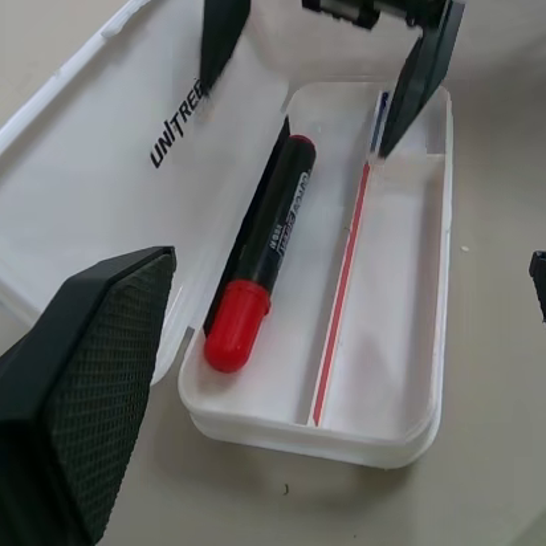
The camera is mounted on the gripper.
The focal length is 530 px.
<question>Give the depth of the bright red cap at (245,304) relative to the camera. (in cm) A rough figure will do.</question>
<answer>about 20 centimeters</answer>
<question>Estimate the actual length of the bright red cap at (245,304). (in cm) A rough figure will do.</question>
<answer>about 3 centimeters</answer>
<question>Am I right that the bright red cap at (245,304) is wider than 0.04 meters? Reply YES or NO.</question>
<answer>NO</answer>
